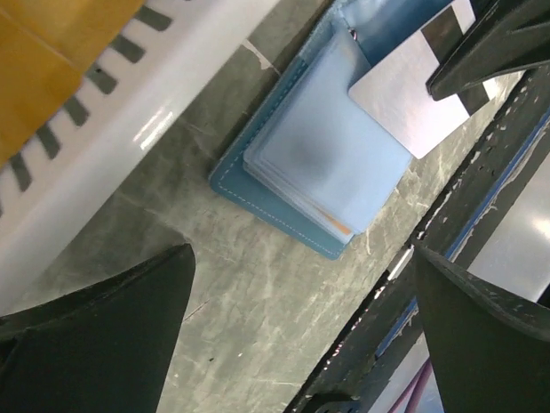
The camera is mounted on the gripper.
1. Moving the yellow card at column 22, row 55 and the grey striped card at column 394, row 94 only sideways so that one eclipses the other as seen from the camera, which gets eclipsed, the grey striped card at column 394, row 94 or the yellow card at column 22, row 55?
the grey striped card
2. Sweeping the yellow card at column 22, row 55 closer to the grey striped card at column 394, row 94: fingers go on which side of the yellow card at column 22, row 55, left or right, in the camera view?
left
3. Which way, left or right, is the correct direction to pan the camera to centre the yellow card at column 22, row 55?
left
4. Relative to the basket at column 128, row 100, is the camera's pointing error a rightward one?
yes
